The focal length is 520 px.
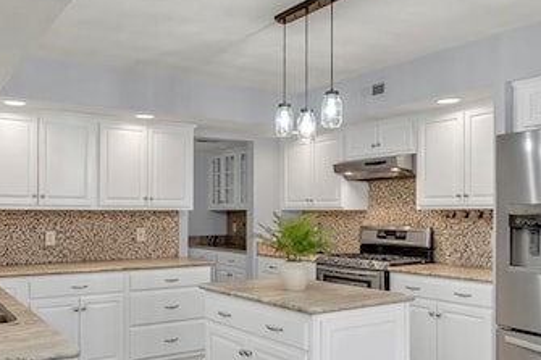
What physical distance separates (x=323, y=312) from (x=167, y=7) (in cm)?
186

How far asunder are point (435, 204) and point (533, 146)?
1.17m

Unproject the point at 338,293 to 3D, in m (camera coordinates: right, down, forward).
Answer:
(0.34, 0.59, 2.71)

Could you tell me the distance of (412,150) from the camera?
14.8 feet

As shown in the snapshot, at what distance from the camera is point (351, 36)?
3.55 meters

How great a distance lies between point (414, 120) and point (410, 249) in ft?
3.77

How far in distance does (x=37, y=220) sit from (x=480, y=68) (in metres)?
3.61

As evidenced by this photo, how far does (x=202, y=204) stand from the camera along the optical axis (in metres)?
7.55

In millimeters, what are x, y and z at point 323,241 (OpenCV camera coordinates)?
(277, 335, 2841)

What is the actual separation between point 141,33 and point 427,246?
9.78 ft

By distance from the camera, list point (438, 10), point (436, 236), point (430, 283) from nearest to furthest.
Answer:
point (438, 10), point (430, 283), point (436, 236)

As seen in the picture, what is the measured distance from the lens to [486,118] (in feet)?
13.2

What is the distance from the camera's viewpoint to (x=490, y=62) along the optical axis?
3.65m

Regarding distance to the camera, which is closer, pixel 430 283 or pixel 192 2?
pixel 192 2

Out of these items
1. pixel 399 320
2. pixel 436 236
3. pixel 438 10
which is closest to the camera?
pixel 399 320

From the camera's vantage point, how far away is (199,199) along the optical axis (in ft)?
24.9

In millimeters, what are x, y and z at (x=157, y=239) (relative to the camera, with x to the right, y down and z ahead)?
(-1117, 588, 4988)

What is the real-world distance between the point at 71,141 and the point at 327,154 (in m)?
2.45

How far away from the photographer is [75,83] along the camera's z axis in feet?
12.9

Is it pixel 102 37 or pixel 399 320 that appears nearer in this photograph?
pixel 399 320

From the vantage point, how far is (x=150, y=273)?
424 centimetres

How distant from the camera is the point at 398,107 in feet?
14.0
